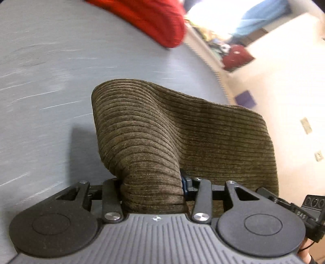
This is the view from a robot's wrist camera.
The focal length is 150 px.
The brown corduroy pants at pixel (182,129) and the red blanket at pixel (154,18): which is further from the camera? Return JSON.

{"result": "red blanket"}

how far the brown corduroy pants at pixel (182,129) from the red blanket at pixel (154,18)
(in inches) Return JSON.

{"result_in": 28.1}

Could you check which is nearer to the camera, pixel (82,85) or pixel (197,29)? Return JSON.

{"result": "pixel (82,85)"}

